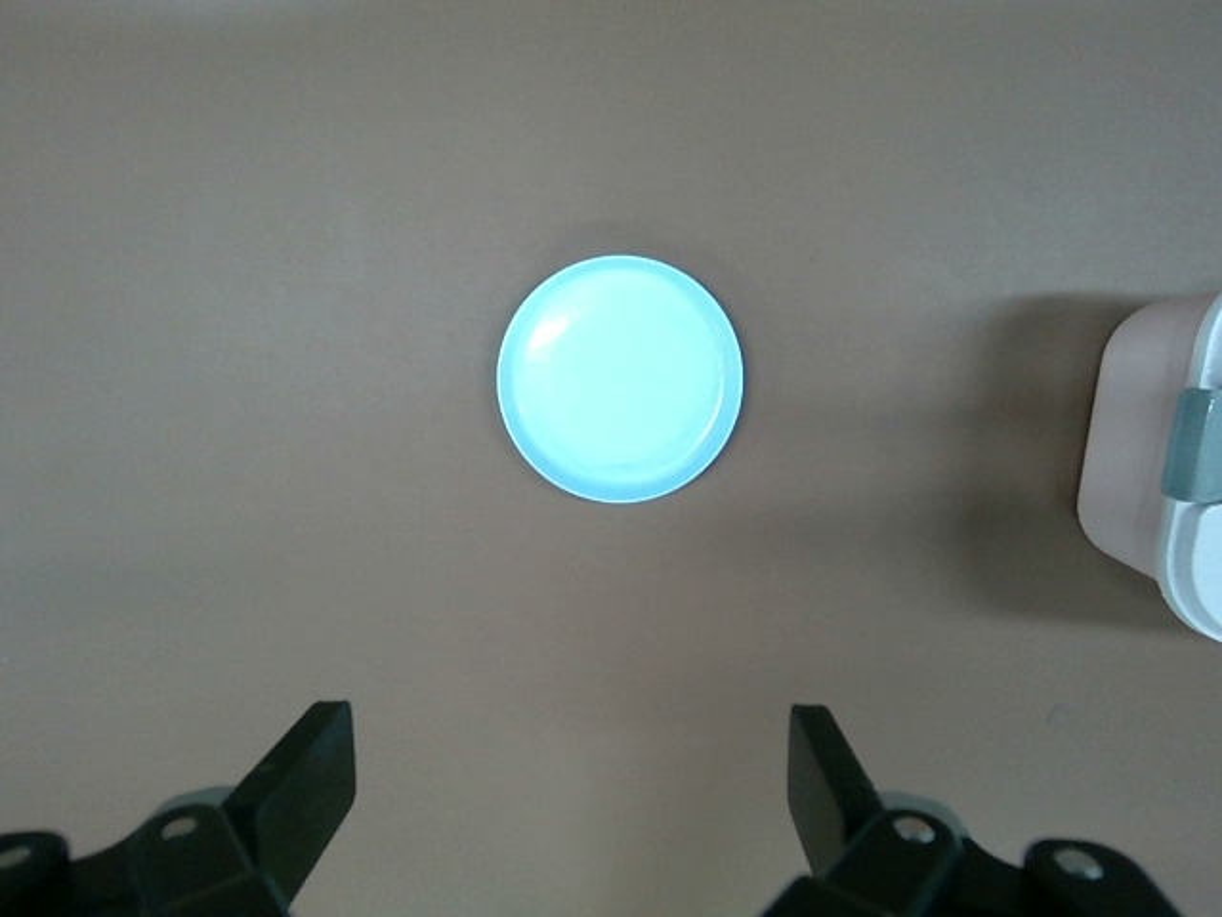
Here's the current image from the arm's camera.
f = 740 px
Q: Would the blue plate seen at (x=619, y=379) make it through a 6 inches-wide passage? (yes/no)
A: no
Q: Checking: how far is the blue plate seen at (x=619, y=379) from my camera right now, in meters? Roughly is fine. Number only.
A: 0.57
